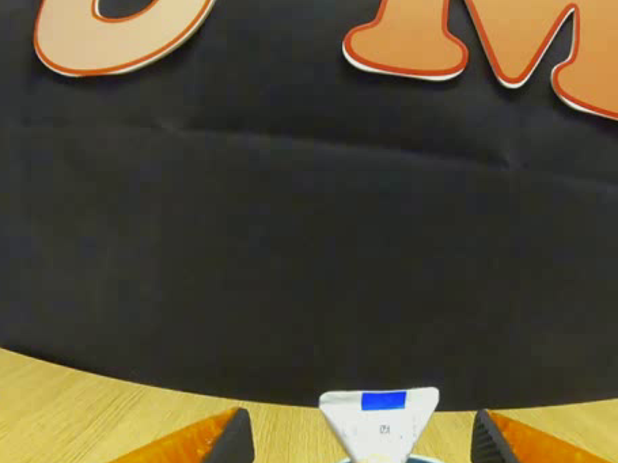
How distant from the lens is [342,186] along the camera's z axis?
1.401 ft

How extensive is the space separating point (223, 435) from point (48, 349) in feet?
1.66

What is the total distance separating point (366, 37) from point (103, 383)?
54.8cm

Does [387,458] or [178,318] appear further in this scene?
[178,318]

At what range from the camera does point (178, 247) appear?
45.0 centimetres

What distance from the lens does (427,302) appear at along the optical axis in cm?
44.0

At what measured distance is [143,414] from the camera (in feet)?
1.39

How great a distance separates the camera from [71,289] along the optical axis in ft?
1.55

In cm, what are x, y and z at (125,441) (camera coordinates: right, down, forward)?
(-19.2, 23.9, 36.5)

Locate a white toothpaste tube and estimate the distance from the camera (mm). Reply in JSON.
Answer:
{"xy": [376, 436], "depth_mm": 161}

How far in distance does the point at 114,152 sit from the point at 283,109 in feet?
0.64

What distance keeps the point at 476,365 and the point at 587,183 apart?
27.0cm

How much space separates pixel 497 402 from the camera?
18.09 inches

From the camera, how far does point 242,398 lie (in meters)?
0.47

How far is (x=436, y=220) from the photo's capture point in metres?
0.43

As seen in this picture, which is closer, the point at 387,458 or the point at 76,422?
the point at 387,458

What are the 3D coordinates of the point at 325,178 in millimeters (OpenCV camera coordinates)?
(16, -60, 427)
